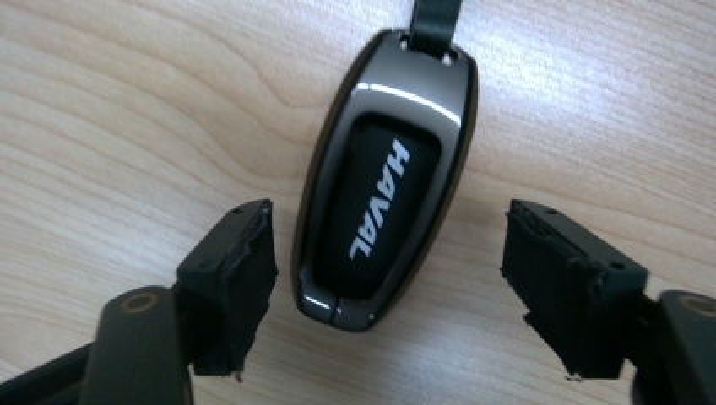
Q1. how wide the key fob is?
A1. Approximately 40 millimeters.

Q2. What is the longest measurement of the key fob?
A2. Around 83 millimeters, longest side.

